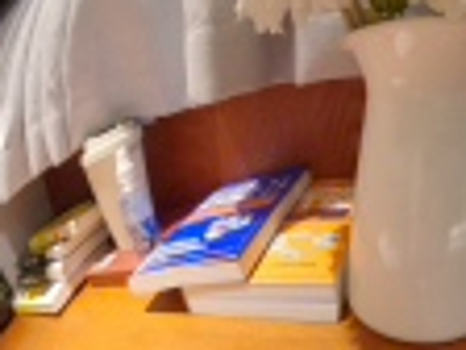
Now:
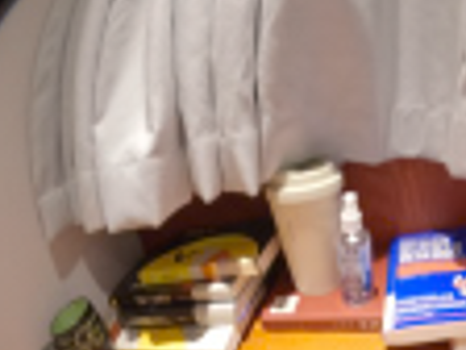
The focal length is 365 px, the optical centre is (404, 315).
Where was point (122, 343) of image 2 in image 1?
[17, 300]
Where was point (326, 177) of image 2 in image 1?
[113, 137]
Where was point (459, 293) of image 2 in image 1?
[203, 237]
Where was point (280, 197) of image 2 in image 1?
[85, 162]
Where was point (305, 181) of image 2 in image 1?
[98, 143]
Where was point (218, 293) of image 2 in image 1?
[57, 253]
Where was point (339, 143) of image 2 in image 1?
[136, 103]
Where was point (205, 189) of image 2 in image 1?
[33, 167]
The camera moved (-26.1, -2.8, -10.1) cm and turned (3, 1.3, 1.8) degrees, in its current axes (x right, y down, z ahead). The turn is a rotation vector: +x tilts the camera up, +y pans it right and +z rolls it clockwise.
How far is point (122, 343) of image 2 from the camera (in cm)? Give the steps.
Match in image 1: (17, 300)
Lens distortion: too large to triangulate
Estimated depth: about 40.3 cm
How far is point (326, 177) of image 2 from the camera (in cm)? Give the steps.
Match in image 1: (113, 137)
Lens distortion: too large to triangulate
Estimated depth: about 37.7 cm
